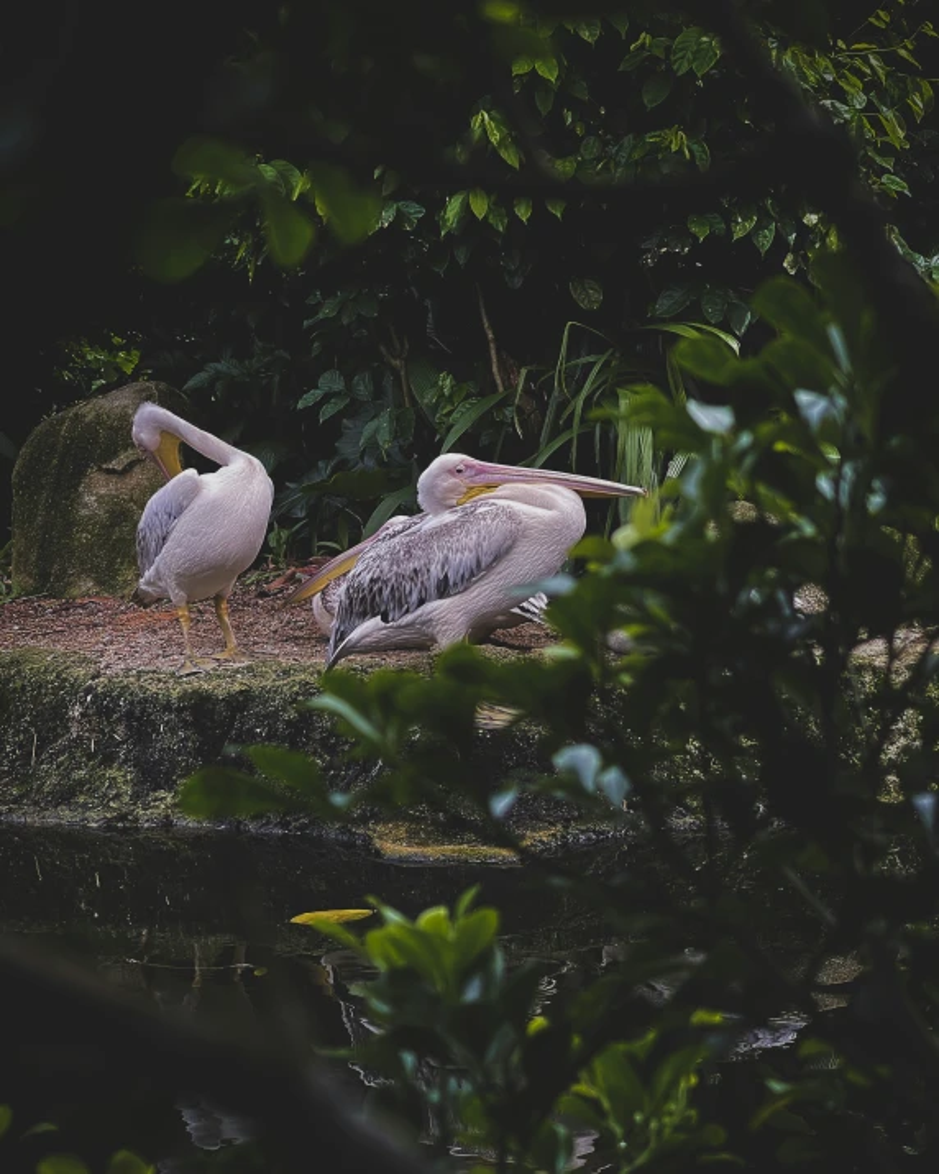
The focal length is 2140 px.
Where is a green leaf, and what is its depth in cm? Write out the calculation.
Pixel: (229, 795)
Opposite edges: (179, 792), (294, 802)
Size in the image = sqrt((294 - 179)^2 + (802 - 792)^2) = 115 px
Real size: about 10.9 cm
Distance from the camera = focal length * real size / size in the image = 2140 * 10.9 / 115 = 202.8 cm
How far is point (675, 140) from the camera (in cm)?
494.8
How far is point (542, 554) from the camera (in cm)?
420.8
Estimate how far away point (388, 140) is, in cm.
195.3
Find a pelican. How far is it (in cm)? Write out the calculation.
Pixel: (457, 555)
Opposite edges: (332, 628), (634, 486)
Size in the image = sqrt((634 - 332)^2 + (628 - 486)^2) = 334 px
Real size: about 66.0 cm
Distance from the camera = focal length * real size / size in the image = 2140 * 66.0 / 334 = 422.9 cm
